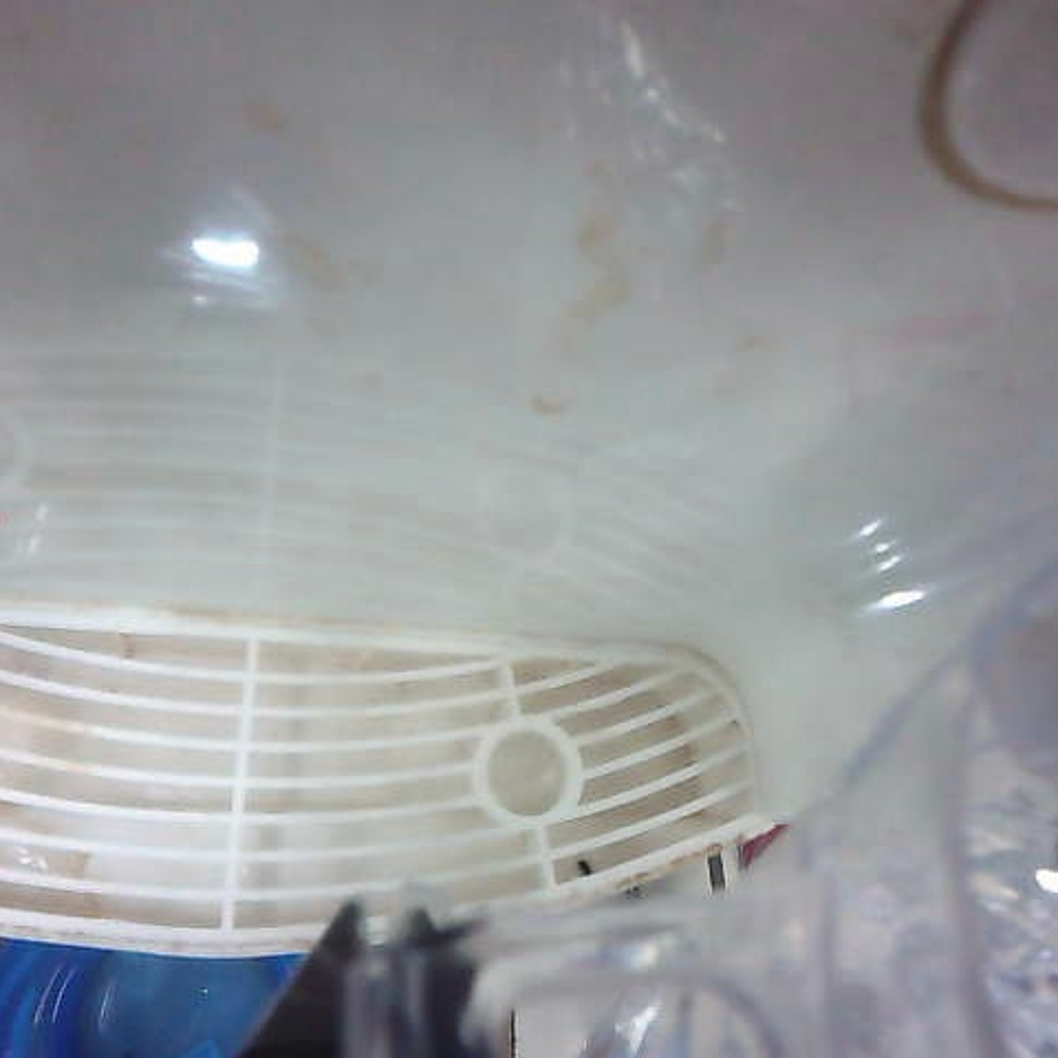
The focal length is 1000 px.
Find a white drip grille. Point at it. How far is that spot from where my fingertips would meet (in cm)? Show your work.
Where the fingertips would meet: at (374, 933), depth ≈ 9.5 cm
White drip grille: at (258, 772), depth ≈ 20.3 cm
Ahead = object depth - fingertip depth = 20.3 - 9.5 = 10.8 cm
Right of the fingertips ≈ -3.4 cm
Down from the fingertips ≈ 1.1 cm
Distance = sqrt(ahead^2 + right^2 + down^2) = sqrt(10.8^2 + (-3.4)^2 + 1.1^2) = 11.4 cm
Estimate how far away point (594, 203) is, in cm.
8.3
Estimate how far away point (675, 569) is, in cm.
17.4
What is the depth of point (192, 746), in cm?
20.2
